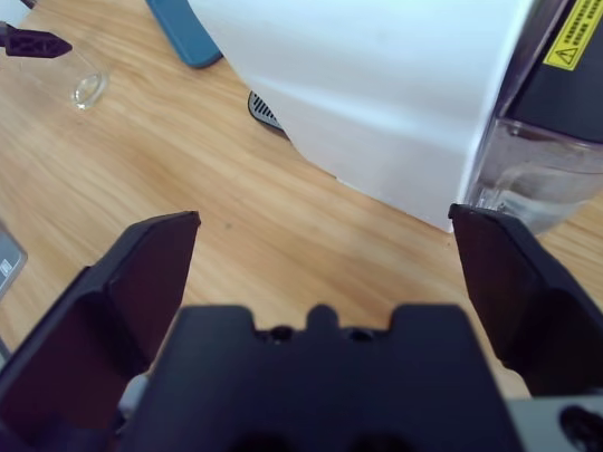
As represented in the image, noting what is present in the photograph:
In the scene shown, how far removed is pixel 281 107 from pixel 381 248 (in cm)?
15.1

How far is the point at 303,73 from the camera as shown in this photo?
7.81 inches

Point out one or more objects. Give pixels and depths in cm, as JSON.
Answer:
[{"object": "machine", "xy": [373, 70], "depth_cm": 16.0}]

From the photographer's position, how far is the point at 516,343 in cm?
7.8

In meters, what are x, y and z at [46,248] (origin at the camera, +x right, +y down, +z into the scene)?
(-0.334, 0.029, 0.456)

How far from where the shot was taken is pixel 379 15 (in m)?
0.137

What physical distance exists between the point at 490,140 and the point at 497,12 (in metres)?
0.059

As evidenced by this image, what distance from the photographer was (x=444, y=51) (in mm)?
129

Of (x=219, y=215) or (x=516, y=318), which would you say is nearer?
(x=516, y=318)

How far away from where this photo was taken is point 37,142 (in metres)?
0.540

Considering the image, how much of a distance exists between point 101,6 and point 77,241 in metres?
0.445

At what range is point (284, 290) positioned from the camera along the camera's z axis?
0.325m

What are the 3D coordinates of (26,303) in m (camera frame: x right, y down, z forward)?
(-0.346, 0.097, 0.437)

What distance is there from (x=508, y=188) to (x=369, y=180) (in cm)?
12.1

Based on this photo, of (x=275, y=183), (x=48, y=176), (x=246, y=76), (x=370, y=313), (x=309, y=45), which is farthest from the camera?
(x=48, y=176)

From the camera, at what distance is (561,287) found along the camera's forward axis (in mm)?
67

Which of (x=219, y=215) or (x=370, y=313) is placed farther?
(x=219, y=215)

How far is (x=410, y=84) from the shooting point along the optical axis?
15.2 centimetres
